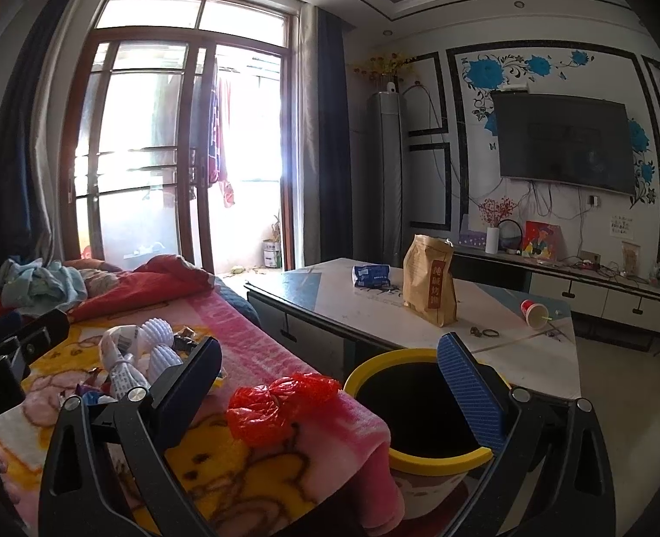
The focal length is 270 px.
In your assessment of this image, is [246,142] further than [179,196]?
Yes

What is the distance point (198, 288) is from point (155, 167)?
1.303 meters

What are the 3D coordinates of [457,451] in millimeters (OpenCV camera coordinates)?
(246, 351, 379)

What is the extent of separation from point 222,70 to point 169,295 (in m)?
2.581

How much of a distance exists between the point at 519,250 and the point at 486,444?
7.191ft

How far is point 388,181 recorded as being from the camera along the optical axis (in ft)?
7.108

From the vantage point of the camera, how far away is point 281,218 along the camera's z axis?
216.9 cm

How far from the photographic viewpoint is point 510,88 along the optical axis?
4.678ft

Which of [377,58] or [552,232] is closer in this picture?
[552,232]

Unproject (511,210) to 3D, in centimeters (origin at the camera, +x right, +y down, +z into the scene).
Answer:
(144.3, -45.8, 172.3)

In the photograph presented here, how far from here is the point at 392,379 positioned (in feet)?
1.466

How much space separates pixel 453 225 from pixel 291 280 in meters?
1.659

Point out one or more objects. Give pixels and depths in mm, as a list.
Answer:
- table (369, 312): 851 mm
- red bag (279, 403): 226 mm
- brown pouch (430, 282): 721 mm
- yellow-rimmed bin (434, 461): 222 mm

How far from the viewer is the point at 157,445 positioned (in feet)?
0.171

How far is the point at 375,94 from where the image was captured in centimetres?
203.1

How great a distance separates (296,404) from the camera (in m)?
0.231

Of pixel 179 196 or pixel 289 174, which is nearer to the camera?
pixel 179 196

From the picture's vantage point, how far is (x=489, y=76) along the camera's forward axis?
1550mm
